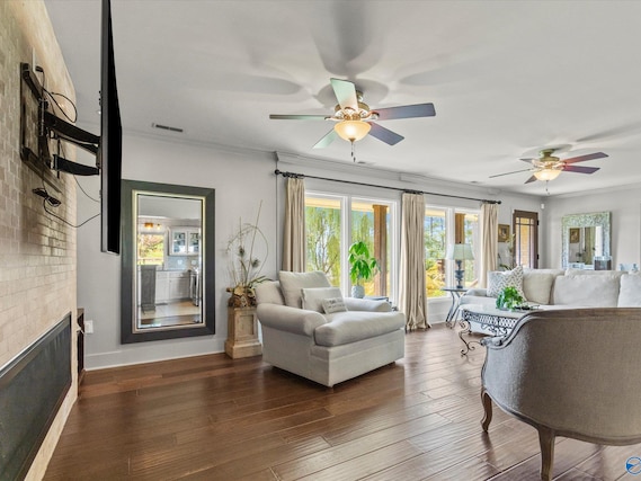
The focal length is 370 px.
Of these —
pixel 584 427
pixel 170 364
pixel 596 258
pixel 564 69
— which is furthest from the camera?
pixel 596 258

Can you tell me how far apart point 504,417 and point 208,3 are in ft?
10.6

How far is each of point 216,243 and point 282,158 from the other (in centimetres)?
139

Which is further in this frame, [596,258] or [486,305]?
[596,258]

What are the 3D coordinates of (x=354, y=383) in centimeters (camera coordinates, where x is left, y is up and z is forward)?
(-31, -130, 332)

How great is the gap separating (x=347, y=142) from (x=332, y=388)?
2717 mm

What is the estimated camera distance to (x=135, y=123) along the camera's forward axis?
3.72m

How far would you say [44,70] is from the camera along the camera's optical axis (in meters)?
1.99

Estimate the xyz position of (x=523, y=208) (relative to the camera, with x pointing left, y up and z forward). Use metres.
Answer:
(-4.33, 0.67, 7.64)

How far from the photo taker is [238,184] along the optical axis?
456cm

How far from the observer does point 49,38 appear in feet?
6.91

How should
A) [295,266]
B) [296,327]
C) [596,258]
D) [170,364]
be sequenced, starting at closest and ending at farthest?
[296,327], [170,364], [295,266], [596,258]

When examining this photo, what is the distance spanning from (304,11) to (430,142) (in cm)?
270

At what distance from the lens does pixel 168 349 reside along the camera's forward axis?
4.11 meters

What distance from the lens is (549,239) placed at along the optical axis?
7952 mm

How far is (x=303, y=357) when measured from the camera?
333 centimetres

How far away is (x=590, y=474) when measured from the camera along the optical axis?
189 centimetres

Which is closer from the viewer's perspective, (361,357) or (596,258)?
(361,357)

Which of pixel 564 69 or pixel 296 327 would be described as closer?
pixel 564 69

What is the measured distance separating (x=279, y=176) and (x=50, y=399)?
3.40 meters

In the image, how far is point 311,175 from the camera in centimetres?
509

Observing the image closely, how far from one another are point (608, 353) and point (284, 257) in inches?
141

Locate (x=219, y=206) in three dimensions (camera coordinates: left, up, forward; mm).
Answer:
(1209, 405, 4422)
